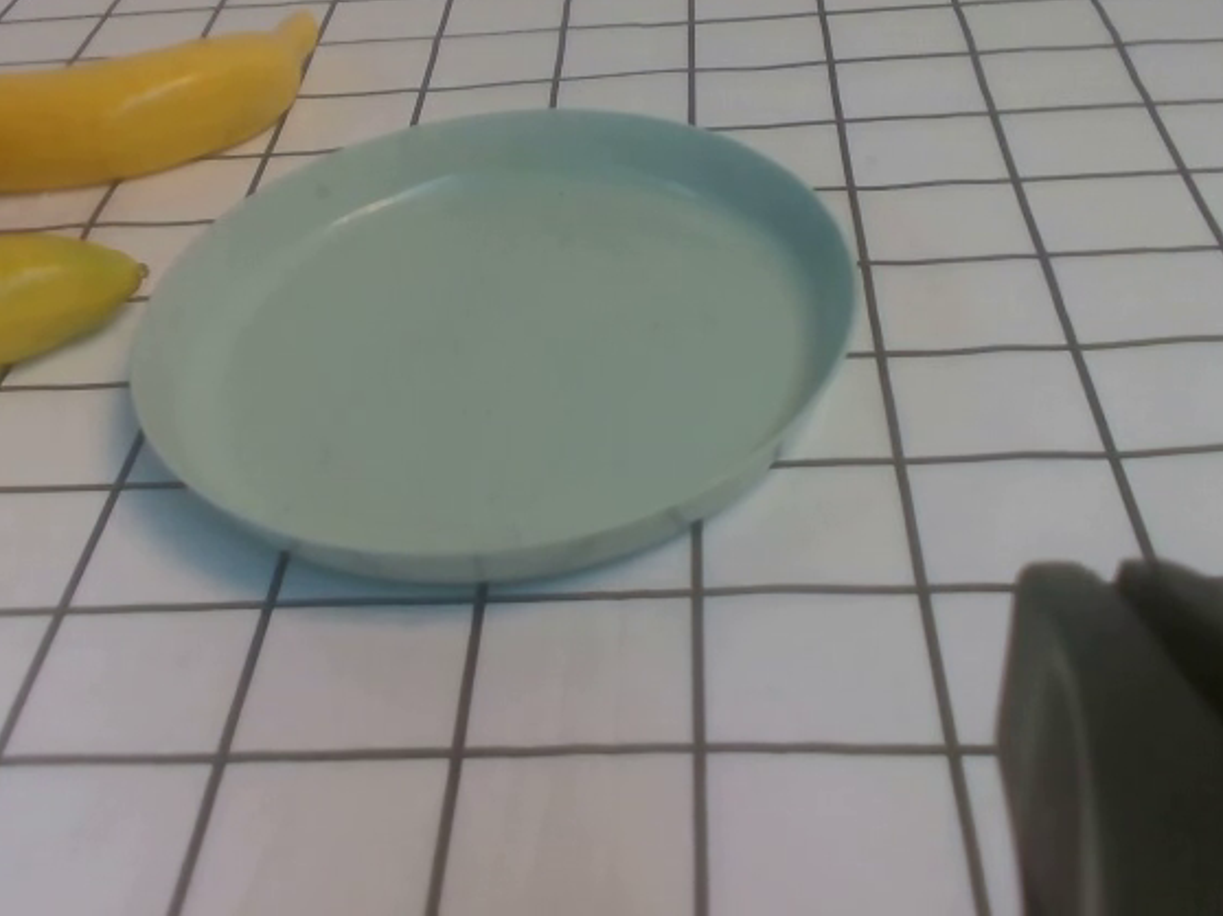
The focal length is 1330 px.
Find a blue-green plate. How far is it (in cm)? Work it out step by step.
Position in the image: (492, 334)
Opposite edges: (132, 391), (855, 306)
Size in pixels = sqrt((855 - 132)^2 + (391 - 306)^2) = 728 px
Real size: about 18.8 cm
Depth = focal length * real size / size in pixels = 1330 * 18.8 / 728 = 34.3 cm
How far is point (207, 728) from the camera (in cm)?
28.3
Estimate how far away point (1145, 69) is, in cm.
45.9
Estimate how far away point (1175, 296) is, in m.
0.363
